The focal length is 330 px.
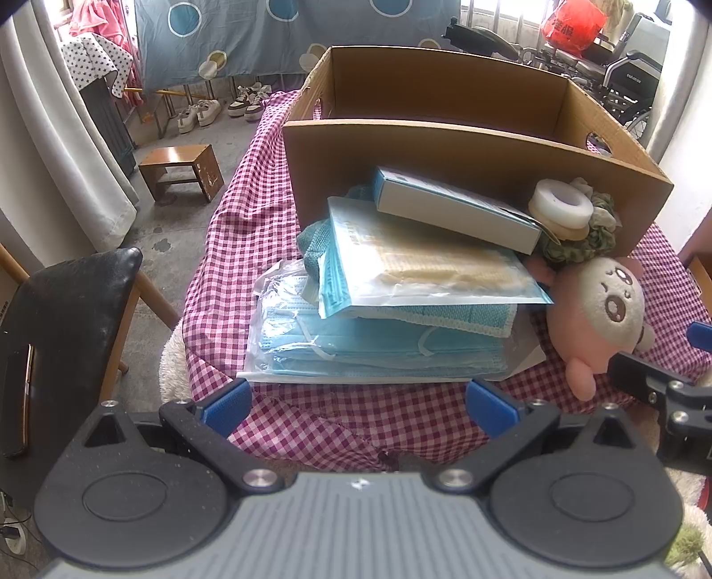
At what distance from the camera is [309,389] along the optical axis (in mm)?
235

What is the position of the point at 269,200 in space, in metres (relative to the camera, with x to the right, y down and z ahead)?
(-0.098, -0.114, 0.341)

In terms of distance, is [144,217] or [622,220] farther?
[144,217]

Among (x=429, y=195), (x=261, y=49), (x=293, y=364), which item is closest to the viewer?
(x=429, y=195)

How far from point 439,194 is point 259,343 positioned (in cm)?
16.1

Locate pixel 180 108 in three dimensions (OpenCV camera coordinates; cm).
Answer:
(-109.3, -120.4, 155.4)

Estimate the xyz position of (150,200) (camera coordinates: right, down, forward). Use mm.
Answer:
(-854, -425, 1119)

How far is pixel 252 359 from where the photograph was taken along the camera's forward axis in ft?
0.778

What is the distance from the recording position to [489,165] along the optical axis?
23.0 cm

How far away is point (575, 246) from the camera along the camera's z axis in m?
0.214

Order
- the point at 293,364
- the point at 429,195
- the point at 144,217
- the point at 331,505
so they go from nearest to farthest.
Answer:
the point at 331,505
the point at 429,195
the point at 293,364
the point at 144,217

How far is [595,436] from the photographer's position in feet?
0.219

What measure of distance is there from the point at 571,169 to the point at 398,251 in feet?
0.581

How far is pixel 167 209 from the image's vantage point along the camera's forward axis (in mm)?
1078

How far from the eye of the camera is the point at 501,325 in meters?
0.189

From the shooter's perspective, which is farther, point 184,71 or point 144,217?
point 184,71

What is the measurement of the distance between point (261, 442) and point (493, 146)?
0.907 feet

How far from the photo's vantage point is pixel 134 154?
1379 mm

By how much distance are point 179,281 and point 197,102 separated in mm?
1315

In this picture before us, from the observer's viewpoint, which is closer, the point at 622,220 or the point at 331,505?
the point at 331,505

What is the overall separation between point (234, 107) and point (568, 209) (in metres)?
1.770

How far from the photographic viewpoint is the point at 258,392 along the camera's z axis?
0.765 feet

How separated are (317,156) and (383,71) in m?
0.283
